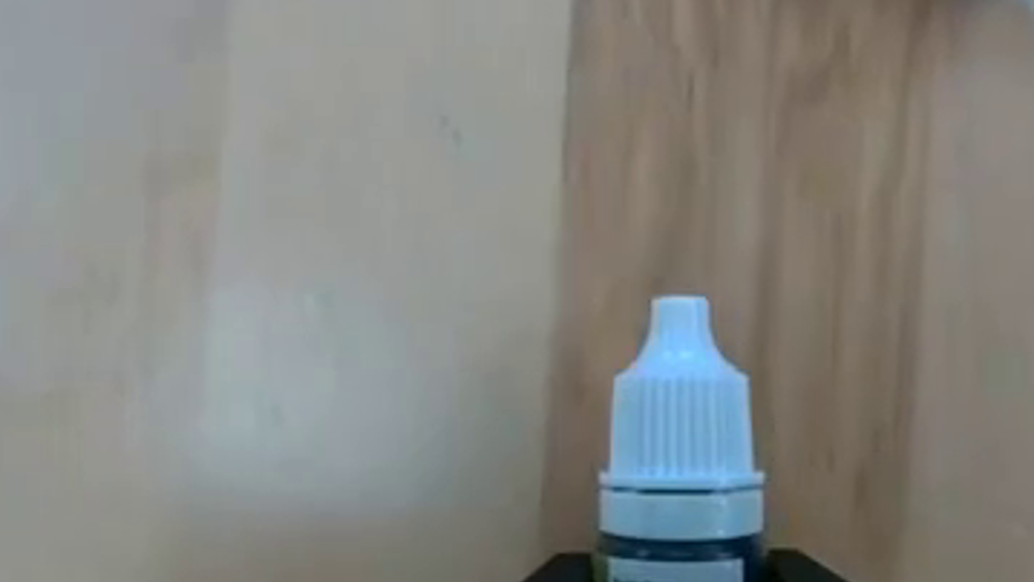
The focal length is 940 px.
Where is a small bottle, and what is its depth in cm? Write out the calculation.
Pixel: (684, 482)
Endpoints: (603, 531), (761, 531)
Apparent span = 761 − 603 = 158 px
Actual span ≈ 1.6 cm
Distance = focal length × actual span ÷ apparent span = 940 × 1.6 ÷ 158 = 9.5 cm
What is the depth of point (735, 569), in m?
0.09
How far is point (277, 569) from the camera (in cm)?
11.6
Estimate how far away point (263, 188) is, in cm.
11.5
